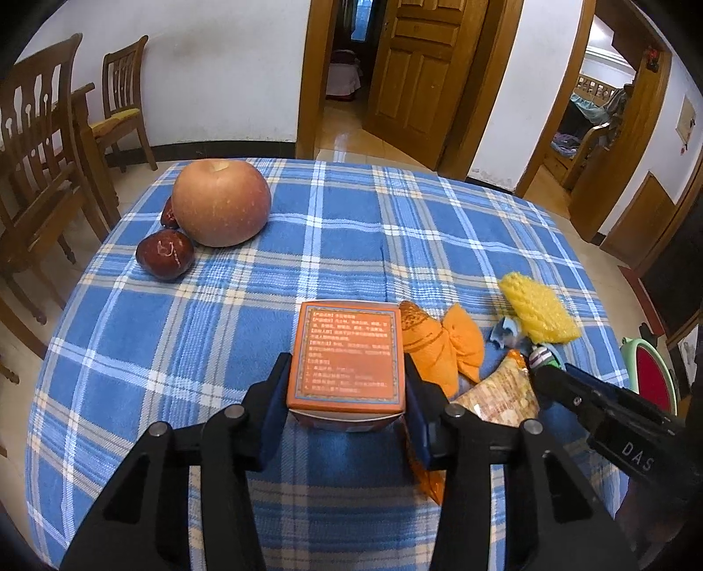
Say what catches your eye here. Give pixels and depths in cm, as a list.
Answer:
- apple (220, 202): 15.6 cm
- table (220, 351): 14.3 cm
- orange wrapper (444, 347): 13.9 cm
- orange box (349, 351): 10.3 cm

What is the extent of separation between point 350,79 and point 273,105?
1917mm

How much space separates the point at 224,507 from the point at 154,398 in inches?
4.51

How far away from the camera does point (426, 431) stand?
71 mm

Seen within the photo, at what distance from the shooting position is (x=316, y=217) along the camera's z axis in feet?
0.747

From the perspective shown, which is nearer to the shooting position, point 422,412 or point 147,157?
point 422,412

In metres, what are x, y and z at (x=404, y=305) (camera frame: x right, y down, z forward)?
(0.033, 0.009, 0.157)

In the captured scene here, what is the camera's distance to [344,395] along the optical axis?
9.3 centimetres

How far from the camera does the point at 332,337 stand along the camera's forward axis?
10.6cm

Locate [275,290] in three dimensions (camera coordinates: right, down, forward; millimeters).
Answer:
(-48, 0, 175)

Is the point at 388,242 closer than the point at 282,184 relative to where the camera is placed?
Yes

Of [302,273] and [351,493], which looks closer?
[351,493]

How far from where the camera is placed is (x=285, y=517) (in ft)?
0.307

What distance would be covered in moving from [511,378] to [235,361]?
0.163 m

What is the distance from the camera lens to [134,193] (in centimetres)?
113.4

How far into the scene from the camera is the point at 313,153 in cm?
138.4

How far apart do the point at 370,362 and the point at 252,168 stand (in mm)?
160

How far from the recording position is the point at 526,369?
0.147 metres
